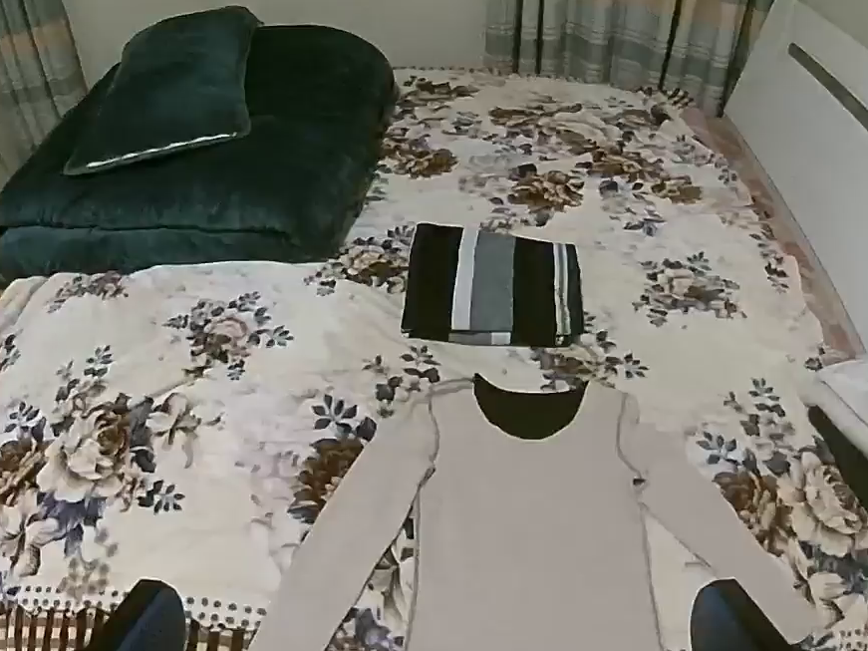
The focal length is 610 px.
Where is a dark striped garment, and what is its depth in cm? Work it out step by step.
Pixel: (479, 286)
Endpoints: (407, 279), (581, 298)
Size in the image = sqrt((581 - 407)**2 + (298 - 279)**2) = 175 px
Physical size ~ 10.4 cm
Depth = focal length * physical size / size in the image = 610 * 10.4 / 175 = 36.3 cm
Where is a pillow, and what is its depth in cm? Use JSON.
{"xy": [174, 98], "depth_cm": 44.2}
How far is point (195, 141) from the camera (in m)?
0.420
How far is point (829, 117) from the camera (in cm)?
40.0
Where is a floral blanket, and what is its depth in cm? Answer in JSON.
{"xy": [163, 422], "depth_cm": 33.5}
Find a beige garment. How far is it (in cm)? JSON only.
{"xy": [534, 624], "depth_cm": 24.2}
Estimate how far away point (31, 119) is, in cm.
84.1
